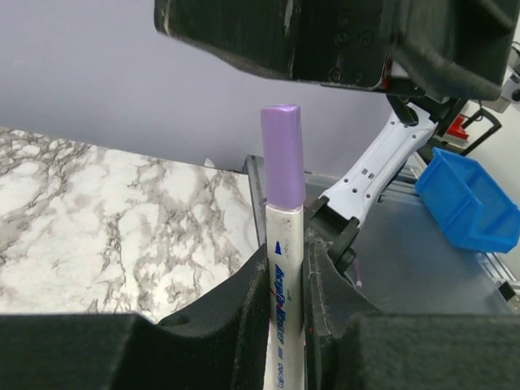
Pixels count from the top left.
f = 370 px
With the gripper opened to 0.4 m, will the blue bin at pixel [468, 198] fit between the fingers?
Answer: Yes
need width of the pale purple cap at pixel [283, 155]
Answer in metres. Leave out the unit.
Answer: 0.012
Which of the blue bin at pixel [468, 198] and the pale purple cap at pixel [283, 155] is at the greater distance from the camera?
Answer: blue bin
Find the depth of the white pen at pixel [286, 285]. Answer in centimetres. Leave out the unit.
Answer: 12.0
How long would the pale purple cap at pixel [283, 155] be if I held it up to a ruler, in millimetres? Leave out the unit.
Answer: 31
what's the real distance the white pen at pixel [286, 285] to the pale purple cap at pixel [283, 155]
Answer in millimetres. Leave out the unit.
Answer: 43
